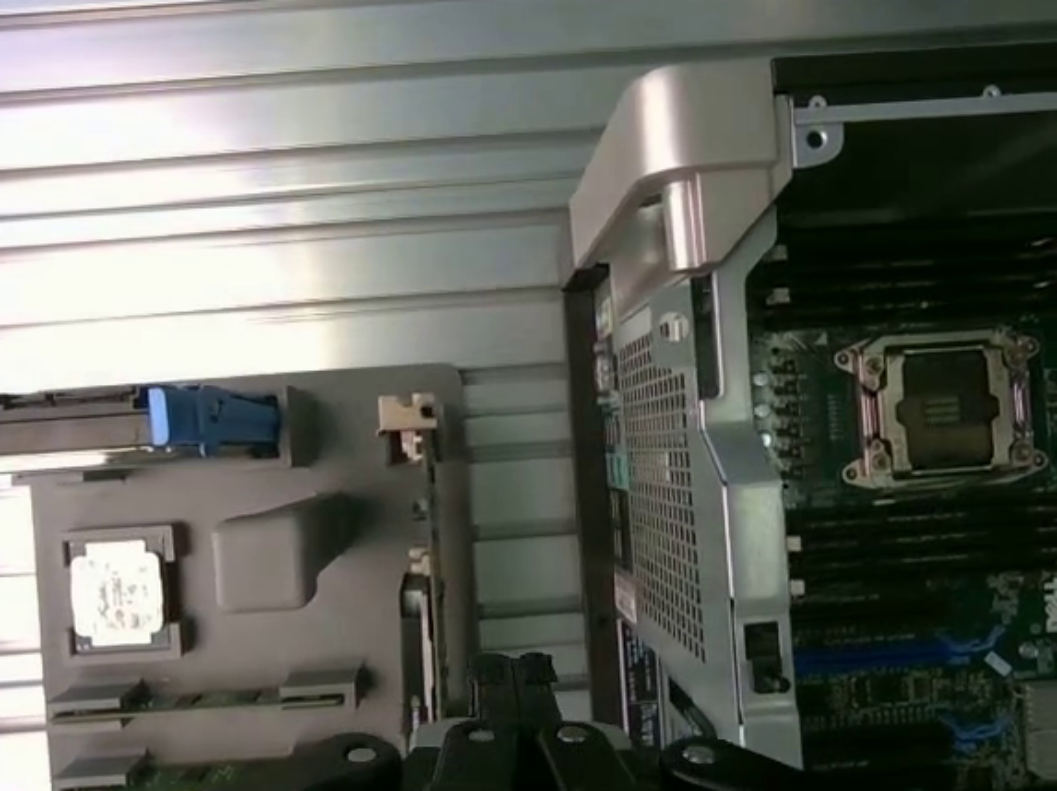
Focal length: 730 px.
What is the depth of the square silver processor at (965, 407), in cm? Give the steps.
Actual span ≈ 8.3 cm
Opposite edges: (858, 415), (1027, 404)
Span in the image = √((1027 - 858)² + (415 - 404)²) = 169 px
Depth = focal length × actual span / span in the image = 730 × 8.3 / 169 = 35.9 cm
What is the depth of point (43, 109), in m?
0.368
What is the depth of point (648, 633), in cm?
29.5
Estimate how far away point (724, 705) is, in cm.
21.1
